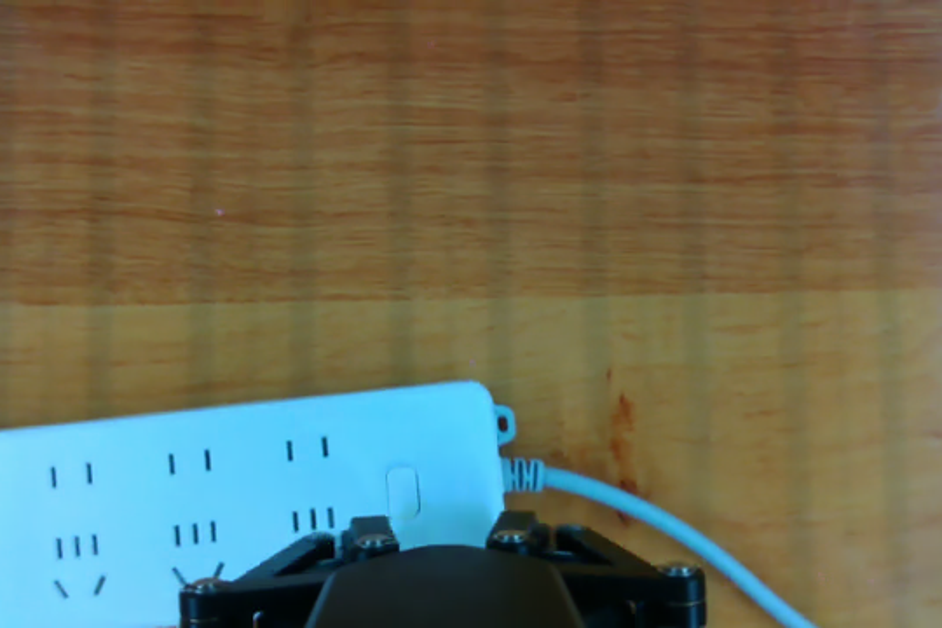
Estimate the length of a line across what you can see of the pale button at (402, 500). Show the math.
Real span ≈ 2.0 cm
Edge pixels: (402, 466), (402, 520)
Apparent span = 520 - 466 = 54 px
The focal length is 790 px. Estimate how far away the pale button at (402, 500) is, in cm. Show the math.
Depth = focal length × real span / apparent span = 790 × 2.0 / 54 = 29.3 cm
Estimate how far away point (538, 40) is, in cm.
32.8
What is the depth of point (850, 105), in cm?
33.0
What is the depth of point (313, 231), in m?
0.32
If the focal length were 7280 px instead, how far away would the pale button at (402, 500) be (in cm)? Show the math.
Depth = focal length × real span / apparent span = 7280 × 2.0 / 54 = 269.6 cm
